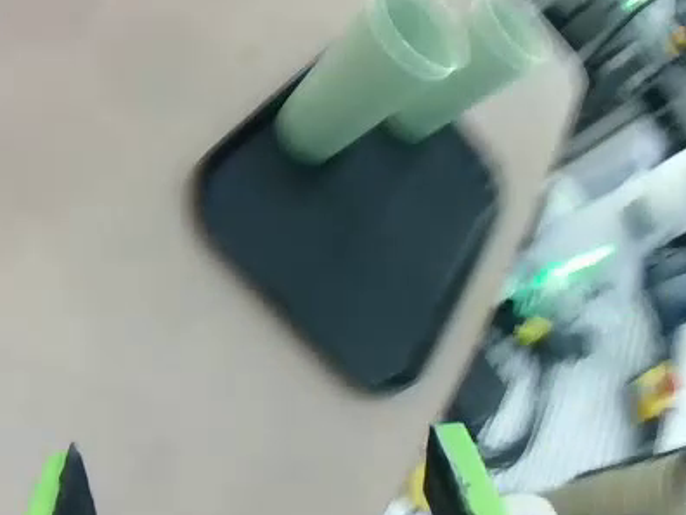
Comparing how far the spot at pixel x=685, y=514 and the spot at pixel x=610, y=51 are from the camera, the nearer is the spot at pixel x=685, y=514.
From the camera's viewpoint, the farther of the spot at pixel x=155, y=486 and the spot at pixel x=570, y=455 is the spot at pixel x=570, y=455.
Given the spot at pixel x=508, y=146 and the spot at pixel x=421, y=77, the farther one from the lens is the spot at pixel x=508, y=146.
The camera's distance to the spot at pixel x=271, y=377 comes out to 47.3 cm.
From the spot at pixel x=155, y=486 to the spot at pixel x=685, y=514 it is 56.5 cm.
